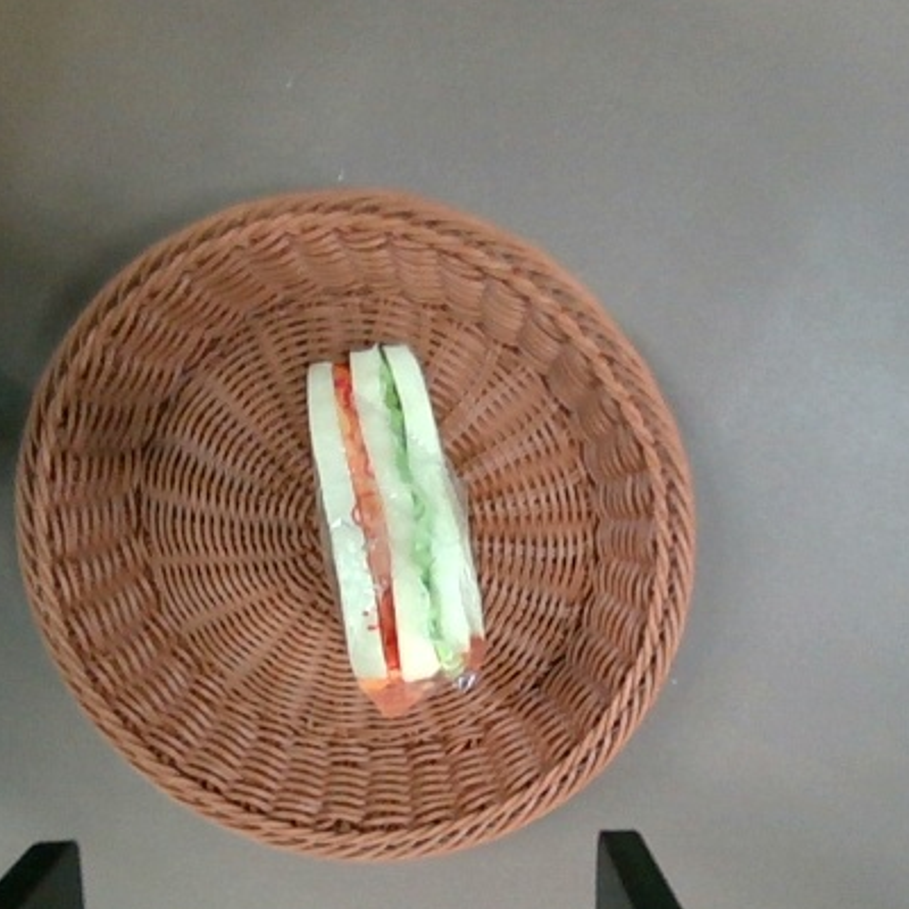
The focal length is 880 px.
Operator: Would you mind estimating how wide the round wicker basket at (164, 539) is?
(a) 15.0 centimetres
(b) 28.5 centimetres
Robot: b
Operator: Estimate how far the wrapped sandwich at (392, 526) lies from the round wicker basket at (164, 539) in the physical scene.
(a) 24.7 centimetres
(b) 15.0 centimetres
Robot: b
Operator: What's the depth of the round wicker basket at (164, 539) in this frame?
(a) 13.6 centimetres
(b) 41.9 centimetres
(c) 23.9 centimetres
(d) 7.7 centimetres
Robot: b
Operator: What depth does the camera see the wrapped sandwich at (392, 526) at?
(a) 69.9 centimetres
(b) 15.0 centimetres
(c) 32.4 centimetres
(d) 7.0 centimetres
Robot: c
